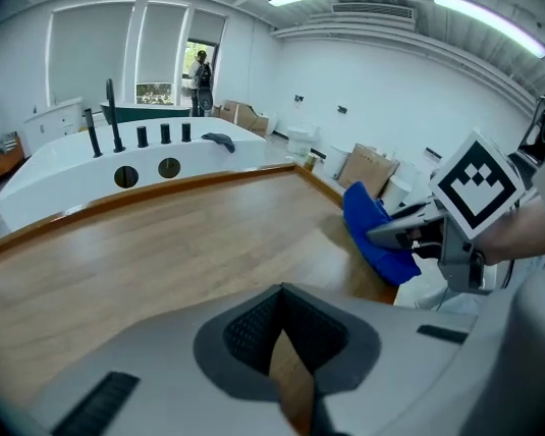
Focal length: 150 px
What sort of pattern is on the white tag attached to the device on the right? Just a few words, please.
Black-and-white square marker pattern
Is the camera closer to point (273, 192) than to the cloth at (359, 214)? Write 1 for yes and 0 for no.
0
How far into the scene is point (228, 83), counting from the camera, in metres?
2.613
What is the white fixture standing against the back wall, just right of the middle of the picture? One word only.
Toilet
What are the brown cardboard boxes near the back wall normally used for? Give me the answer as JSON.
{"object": "cardboard box", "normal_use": "storing or shipping items"}
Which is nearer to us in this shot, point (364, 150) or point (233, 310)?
point (233, 310)
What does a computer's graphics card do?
A graphics card processes and produces the images shown on a computer's screen.
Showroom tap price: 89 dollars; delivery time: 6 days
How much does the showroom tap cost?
The showroom tap costs 89 dollars.
